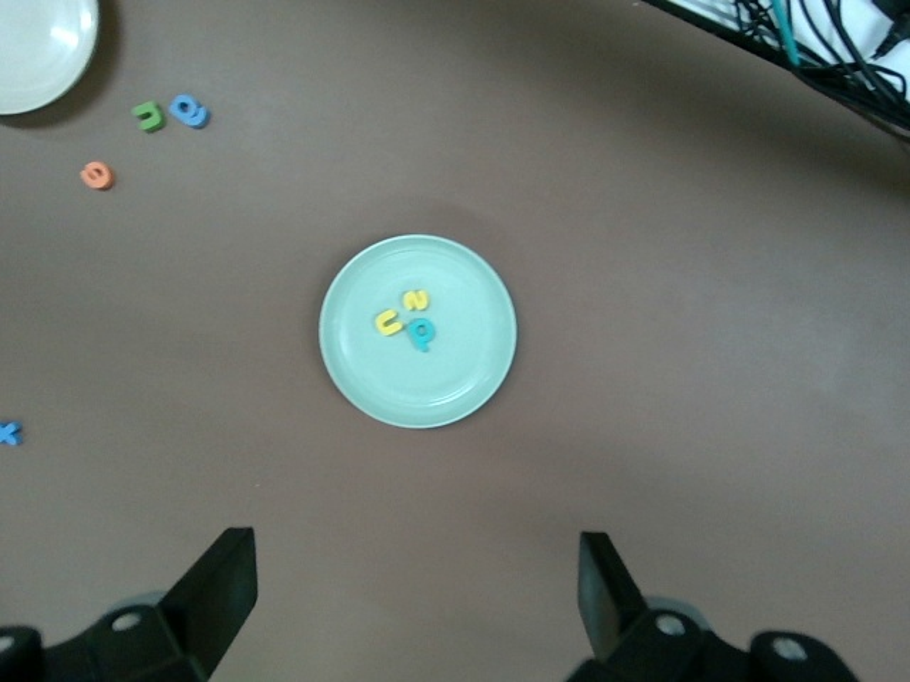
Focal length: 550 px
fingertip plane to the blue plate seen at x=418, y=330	16.6 inches.
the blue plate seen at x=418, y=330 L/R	Left.
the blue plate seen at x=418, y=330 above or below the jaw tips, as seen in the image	Above.
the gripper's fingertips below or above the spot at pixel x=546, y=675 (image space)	Above.
